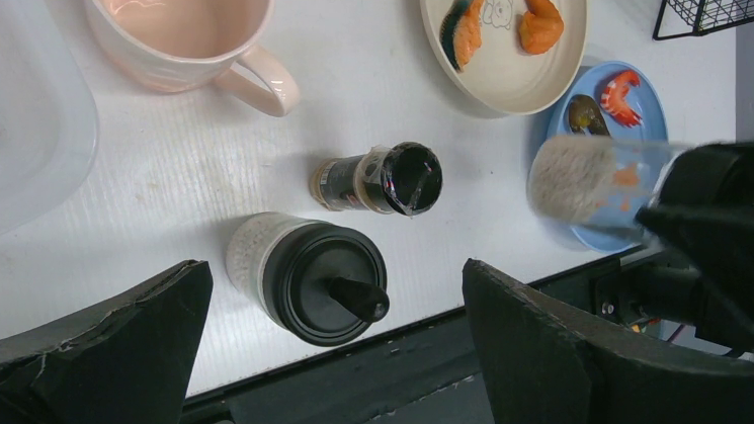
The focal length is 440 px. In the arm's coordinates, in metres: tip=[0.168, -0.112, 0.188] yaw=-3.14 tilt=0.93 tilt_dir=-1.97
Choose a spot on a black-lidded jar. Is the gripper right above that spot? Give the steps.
Black-lidded jar: pixel (305, 264)
Where the gripper would land: (220, 231)
Gap right in the picture ≈ 0.016 m
Gap up in the picture ≈ -0.008 m
Picture right, in the arm's axes = (cos(yaw), sin(yaw)) = (cos(-3.14), sin(-3.14)) = (-1.000, -0.002)
Picture up, in the arm's axes = (-sin(yaw), cos(yaw)) = (0.002, -1.000)
Move = gap right * picture right + gap up * picture up = 0.016 * (-1.000, -0.002) + (-0.008) * (0.002, -1.000) = (-0.016, 0.008) m
Target = tip + move = (0.168, -0.112) + (-0.016, 0.008) = (0.152, -0.104) m
Length of the move = sqrt((-0.016)^2 + 0.008^2) = 0.018 m
Lined up (within 0.02 m)? 0.018 < 0.02, so yes
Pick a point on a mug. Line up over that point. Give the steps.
Mug: pixel (179, 19)
Where the gripper would land: (220, 231)
Gap right in the picture ≈ -0.027 m
Gap up in the picture ≈ 0.136 m
Picture right, in the arm's axes = (cos(yaw), sin(yaw)) = (cos(-3.14), sin(-3.14)) = (-1.000, -0.002)
Picture up, in the arm's axes = (-sin(yaw), cos(yaw)) = (0.002, -1.000)
Move = gap right * picture right + gap up * picture up = -0.027 * (-1.000, -0.002) + 0.136 * (0.002, -1.000) = (0.027, -0.136) m
Target = tip + move = (0.168, -0.112) + (0.027, -0.136) = (0.195, -0.248) m
Length of the move = sqrt(0.027^2 + (-0.136)^2) = 0.139 m
Lined up to begin with (within 0.02 m)? 0.139 >= 0.02, so no
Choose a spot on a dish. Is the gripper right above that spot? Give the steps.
Dish: pixel (516, 82)
Where the gripper would land: (220, 231)
Gap right in the picture ≈ 0.274 m
Gap up in the picture ≈ 0.133 m
Picture right, in the arm's axes = (cos(yaw), sin(yaw)) = (cos(-3.14), sin(-3.14)) = (-1.000, -0.002)
Picture up, in the arm's axes = (-sin(yaw), cos(yaw)) = (0.002, -1.000)
Move = gap right * picture right + gap up * picture up = 0.274 * (-1.000, -0.002) + 0.133 * (0.002, -1.000) = (-0.274, -0.134) m
Target = tip + move = (0.168, -0.112) + (-0.274, -0.134) = (-0.106, -0.246) m
Length of the move = sqrt((-0.274)^2 + (-0.134)^2) = 0.305 m
Lined up (within 0.02 m)? 0.305 >= 0.02, so no
